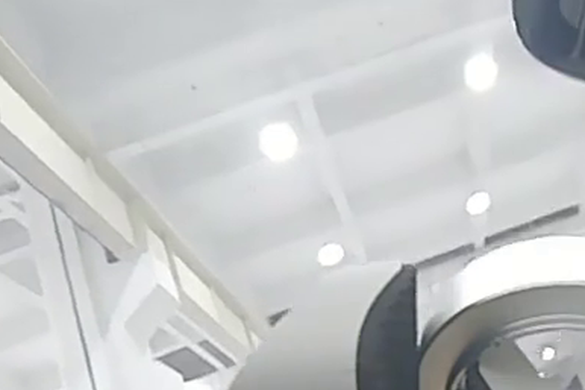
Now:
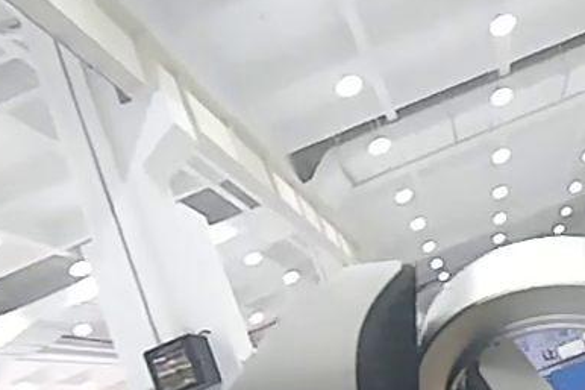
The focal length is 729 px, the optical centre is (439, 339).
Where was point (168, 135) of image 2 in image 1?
[152, 295]
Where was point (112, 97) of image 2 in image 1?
[101, 257]
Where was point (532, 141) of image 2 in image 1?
hidden
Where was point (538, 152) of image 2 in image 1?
hidden
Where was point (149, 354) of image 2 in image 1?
out of view
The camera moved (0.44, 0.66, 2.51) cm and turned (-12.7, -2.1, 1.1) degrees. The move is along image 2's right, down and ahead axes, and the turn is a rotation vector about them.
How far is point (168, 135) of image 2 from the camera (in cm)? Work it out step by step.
Same point in image 1: (152, 295)
Lens distortion: small
Corrected for the turn = (152, 295) rotated by (12.7, 2.1, -1.1) degrees = (170, 135)
Disparity in x = 170 − 168 = 2 px, too small to triangulate
Estimated depth ≈ 585.7 cm
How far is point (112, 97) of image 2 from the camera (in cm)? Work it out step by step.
Same point in image 1: (101, 257)
Lens distortion: small
Corrected for the turn = (101, 257) rotated by (12.7, 2.1, -1.1) degrees = (114, 96)
Disparity in x = 114 − 112 = 2 px, too small to triangulate
Estimated depth ≈ 592.0 cm
